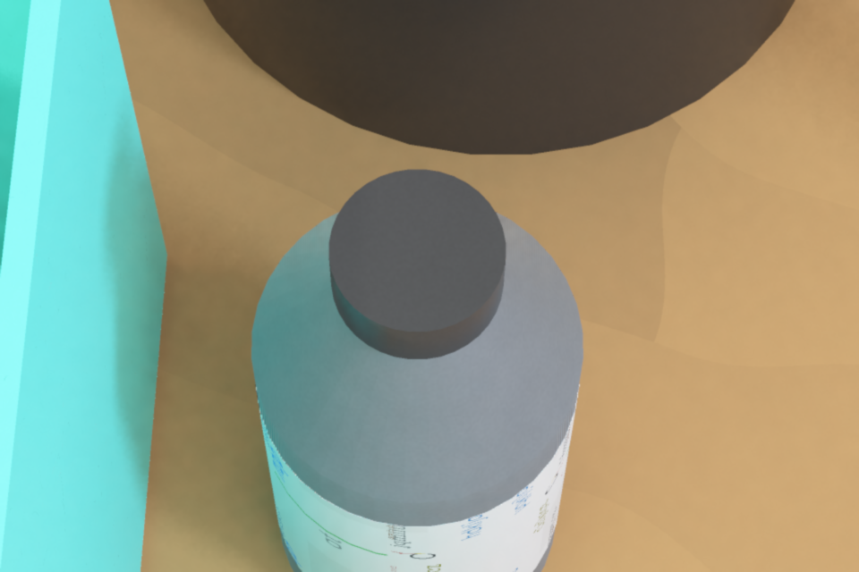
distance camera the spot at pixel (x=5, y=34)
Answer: 0.482 metres
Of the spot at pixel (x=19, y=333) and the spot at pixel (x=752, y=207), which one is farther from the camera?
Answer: The spot at pixel (x=752, y=207)
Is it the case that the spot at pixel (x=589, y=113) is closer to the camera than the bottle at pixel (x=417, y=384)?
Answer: No
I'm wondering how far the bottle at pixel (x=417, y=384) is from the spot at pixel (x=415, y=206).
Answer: 0.032 metres
